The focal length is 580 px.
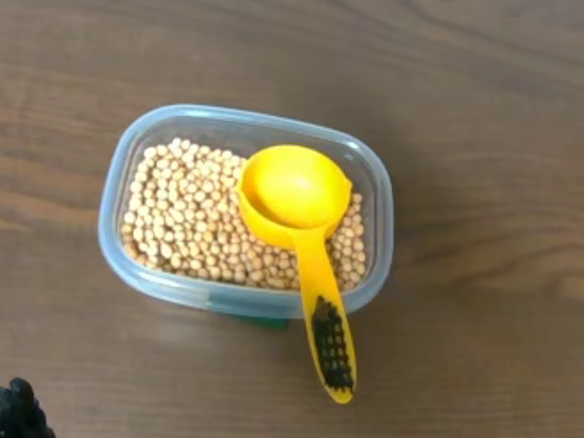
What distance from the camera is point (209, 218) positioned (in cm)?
34.7

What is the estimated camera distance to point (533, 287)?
41.6 centimetres

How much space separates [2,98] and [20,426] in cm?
37.1

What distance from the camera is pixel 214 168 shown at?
0.359 m

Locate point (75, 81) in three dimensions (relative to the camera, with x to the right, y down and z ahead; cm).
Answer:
(-15.6, -10.0, 42.6)

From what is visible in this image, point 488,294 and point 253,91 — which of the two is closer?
point 488,294

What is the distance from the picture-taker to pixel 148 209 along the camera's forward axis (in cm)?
32.8

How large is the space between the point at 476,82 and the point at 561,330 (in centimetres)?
22.8

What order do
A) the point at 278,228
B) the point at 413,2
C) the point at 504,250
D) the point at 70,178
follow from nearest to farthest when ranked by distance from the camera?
the point at 278,228 < the point at 70,178 < the point at 504,250 < the point at 413,2

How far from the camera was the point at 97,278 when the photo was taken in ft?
1.183

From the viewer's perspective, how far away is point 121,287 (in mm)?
361

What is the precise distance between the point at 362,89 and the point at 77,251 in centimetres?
25.4

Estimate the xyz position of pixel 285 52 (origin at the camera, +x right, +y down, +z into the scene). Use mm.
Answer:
(-4, -137, 478)

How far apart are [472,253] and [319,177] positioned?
14.6cm

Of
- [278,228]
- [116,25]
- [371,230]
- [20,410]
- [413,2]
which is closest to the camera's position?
[20,410]

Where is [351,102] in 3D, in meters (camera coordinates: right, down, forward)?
(0.049, -0.094, 0.466)

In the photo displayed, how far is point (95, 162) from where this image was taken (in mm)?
397

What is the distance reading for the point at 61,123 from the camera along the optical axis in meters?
0.407

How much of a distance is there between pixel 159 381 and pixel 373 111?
26.4cm

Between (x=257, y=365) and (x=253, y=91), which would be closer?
(x=257, y=365)

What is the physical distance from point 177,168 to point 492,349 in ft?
0.785

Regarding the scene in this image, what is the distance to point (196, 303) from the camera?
296 millimetres
